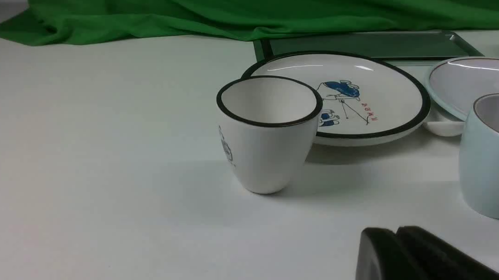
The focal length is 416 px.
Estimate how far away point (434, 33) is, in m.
0.608
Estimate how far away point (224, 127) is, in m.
0.290
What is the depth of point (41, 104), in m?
0.445
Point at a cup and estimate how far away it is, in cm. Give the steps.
Pixel: (494, 154)
Endpoints: (492, 94), (492, 218)
Span in pixels = 218 − 94 = 124 px
Real span ≈ 9.1 cm
Depth = focal length × real span / span in pixels = 416 × 9.1 / 124 = 30.5 cm
